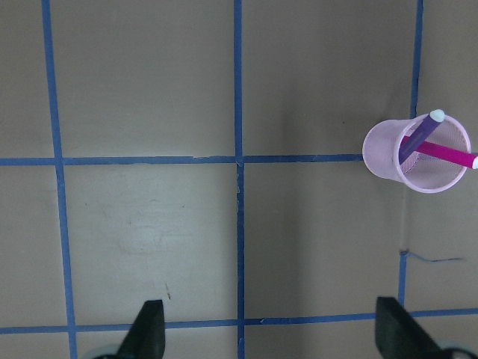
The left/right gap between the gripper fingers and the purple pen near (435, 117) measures 19 centimetres to the right.
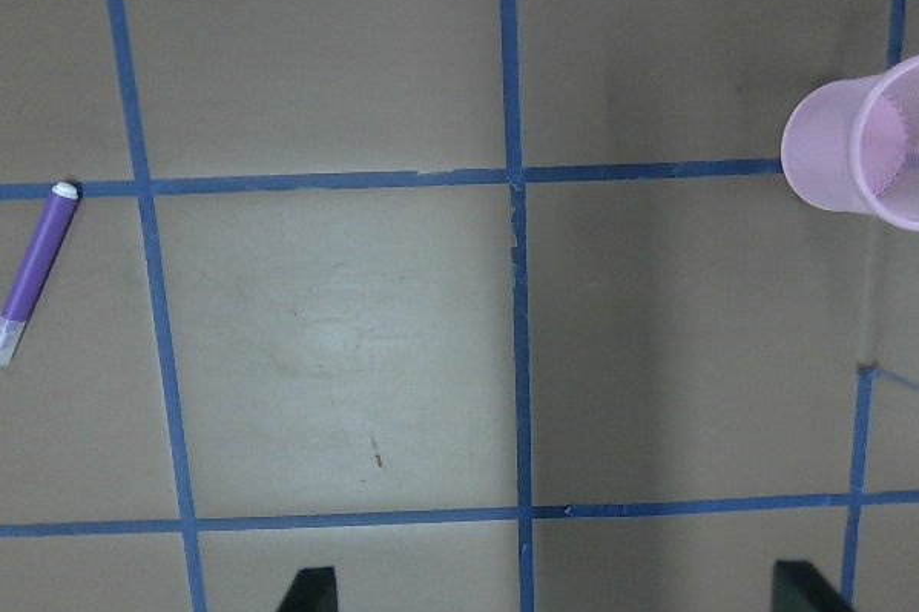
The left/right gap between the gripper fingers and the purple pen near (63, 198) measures 28 centimetres to the left.
